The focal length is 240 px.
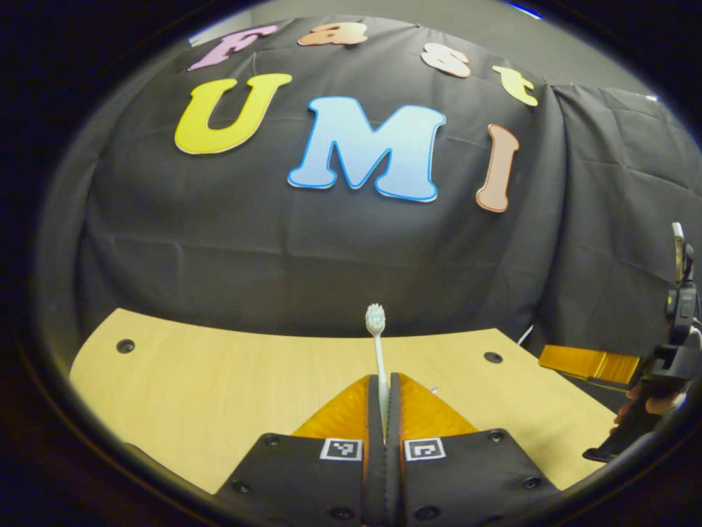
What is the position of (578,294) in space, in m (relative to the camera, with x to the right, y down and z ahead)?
(0.752, 0.113, 0.496)

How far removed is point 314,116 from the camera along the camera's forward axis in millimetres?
487

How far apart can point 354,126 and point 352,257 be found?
15.31 inches

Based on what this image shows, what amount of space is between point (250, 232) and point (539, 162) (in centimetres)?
90.7

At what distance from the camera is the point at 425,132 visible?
52.5 cm

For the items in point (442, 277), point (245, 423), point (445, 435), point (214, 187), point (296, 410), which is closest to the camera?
point (445, 435)

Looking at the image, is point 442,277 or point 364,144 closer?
point 364,144

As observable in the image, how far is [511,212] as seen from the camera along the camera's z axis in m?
0.565

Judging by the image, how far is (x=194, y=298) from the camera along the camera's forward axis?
1.745ft

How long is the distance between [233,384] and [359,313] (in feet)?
1.316

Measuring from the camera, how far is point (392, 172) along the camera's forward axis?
0.548 m

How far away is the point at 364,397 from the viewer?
93 mm

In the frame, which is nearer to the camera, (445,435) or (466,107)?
(445,435)

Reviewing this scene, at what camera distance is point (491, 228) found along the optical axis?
22.71 inches

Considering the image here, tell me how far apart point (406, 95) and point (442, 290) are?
26.38 inches

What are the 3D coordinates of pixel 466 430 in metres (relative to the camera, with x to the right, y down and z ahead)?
(0.040, 0.071, 0.057)

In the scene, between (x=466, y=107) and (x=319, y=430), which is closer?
(x=319, y=430)

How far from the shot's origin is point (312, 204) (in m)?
0.543

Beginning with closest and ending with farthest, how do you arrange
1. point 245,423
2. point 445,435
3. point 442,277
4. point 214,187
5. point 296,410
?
point 445,435
point 245,423
point 296,410
point 214,187
point 442,277

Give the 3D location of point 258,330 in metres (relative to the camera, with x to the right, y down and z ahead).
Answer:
(-0.265, 0.207, 0.598)

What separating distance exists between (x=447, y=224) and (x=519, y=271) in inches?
11.83

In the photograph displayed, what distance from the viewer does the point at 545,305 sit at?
1.923 feet

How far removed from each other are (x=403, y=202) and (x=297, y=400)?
553mm
